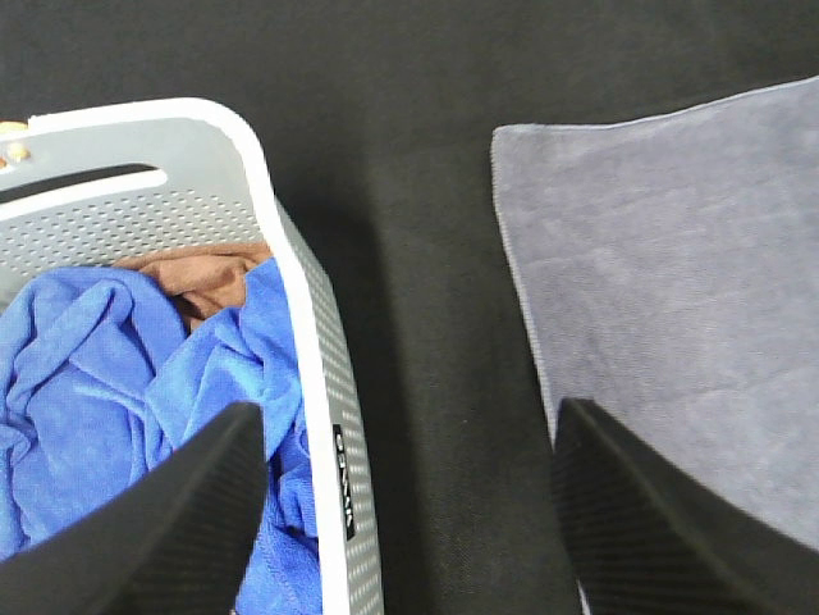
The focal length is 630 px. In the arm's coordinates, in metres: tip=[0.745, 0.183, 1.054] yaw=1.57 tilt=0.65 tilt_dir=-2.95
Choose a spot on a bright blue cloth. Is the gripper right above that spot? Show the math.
Bright blue cloth: at (117, 386)
Going straight down, the gripper lands at: (462, 453)
Error right in the image ≈ -0.210 m
Error up in the image ≈ 0.038 m
Image right, in the arm's axes = (cos(yaw), sin(yaw)) = (cos(1.57), sin(1.57)) = (0.001, 1.000)
Image up, in the arm's axes = (-sin(yaw), cos(yaw)) = (-1.000, 0.001)
Move = error right × image right + error up × image up = -0.210 × (0.001, 1.000) + 0.038 × (-1.000, 0.001) = (-0.038, -0.210) m
Target = tip + move = (0.745, 0.183) + (-0.038, -0.210) = (0.707, -0.027) m
Distance to move = √((-0.038)² + (-0.210)²) = 0.213 m
Lined up (within 0.02 m)? 0.213 ≥ 0.02, so no
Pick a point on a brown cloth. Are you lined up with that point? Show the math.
Brown cloth: at (211, 274)
Going straight down, the gripper lands at: (462, 453)
Error right in the image ≈ -0.172 m
Error up in the image ≈ 0.118 m
Image right, in the arm's axes = (cos(yaw), sin(yaw)) = (cos(1.57), sin(1.57)) = (0.001, 1.000)
Image up, in the arm's axes = (-sin(yaw), cos(yaw)) = (-1.000, 0.001)
Move = error right × image right + error up × image up = -0.172 × (0.001, 1.000) + 0.118 × (-1.000, 0.001) = (-0.118, -0.172) m
Target = tip + move = (0.745, 0.183) + (-0.118, -0.172) = (0.627, 0.011) m
Distance to move = √((-0.118)² + (-0.172)²) = 0.209 m
Lined up (within 0.02 m)? 0.209 ≥ 0.02, so no
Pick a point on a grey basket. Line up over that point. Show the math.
Grey basket: at (321, 372)
Going straight down, the gripper lands at: (462, 453)
Error right in the image ≈ -0.062 m
Error up in the image ≈ 0.036 m
Image right, in the arm's axes = (cos(yaw), sin(yaw)) = (cos(1.57), sin(1.57)) = (0.001, 1.000)
Image up, in the arm's axes = (-sin(yaw), cos(yaw)) = (-1.000, 0.001)
Move = error right × image right + error up × image up = -0.062 × (0.001, 1.000) + 0.036 × (-1.000, 0.001) = (-0.036, -0.062) m
Target = tip + move = (0.745, 0.183) + (-0.036, -0.062) = (0.709, 0.121) m
Distance to move = √((-0.036)² + (-0.062)²) = 0.072 m
Lined up before moving (within 0.02 m)? 0.072 ≥ 0.02, so no
